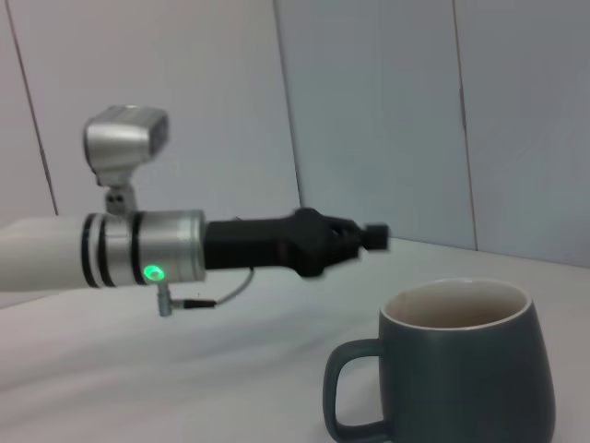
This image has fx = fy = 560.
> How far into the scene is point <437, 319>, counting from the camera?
Point <437, 319> sits about 32.9 cm away.
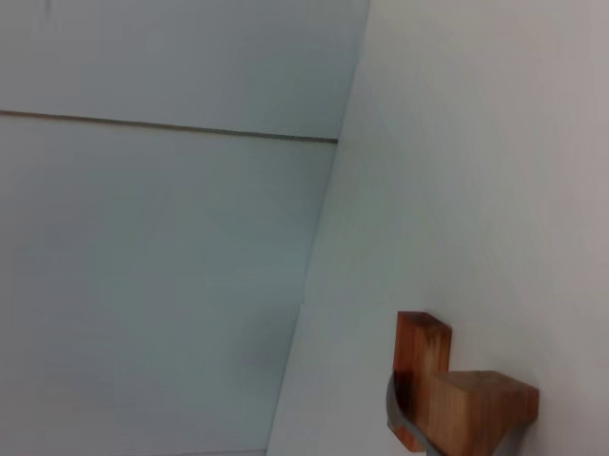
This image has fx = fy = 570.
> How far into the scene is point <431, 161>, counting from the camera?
Point <431, 161> sits about 30.6 cm away.
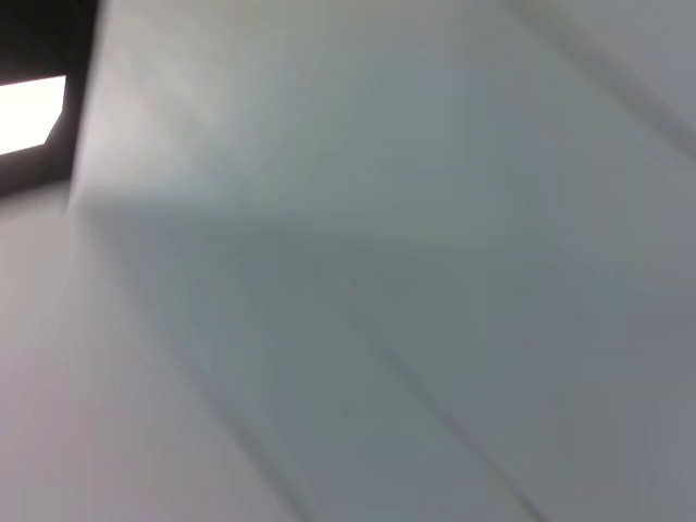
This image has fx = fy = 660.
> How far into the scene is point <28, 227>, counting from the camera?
Point <28, 227> sits about 118.3 cm away.
